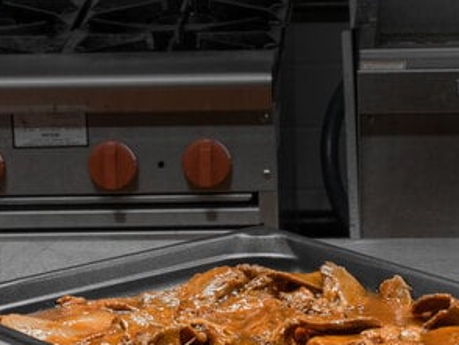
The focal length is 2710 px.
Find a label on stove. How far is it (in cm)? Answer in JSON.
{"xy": [50, 128], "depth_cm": 307.3}
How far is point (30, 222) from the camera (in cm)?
309.5
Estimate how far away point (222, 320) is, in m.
2.038
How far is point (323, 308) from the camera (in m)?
2.056
